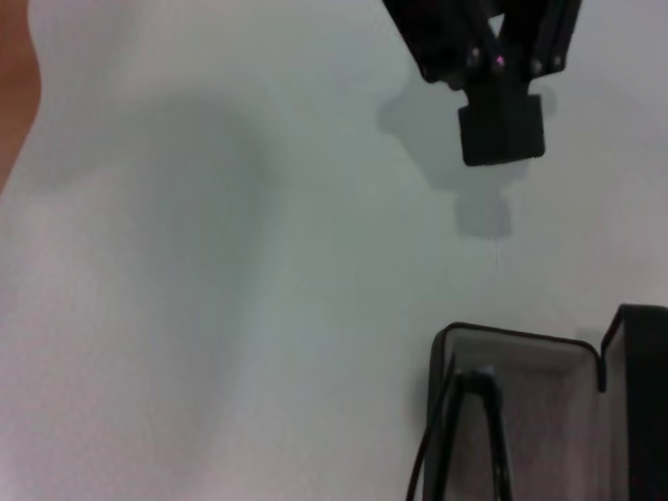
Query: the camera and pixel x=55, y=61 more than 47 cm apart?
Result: no
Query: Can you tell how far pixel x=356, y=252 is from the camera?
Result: 27.5 cm
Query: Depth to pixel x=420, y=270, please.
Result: 27.9 cm
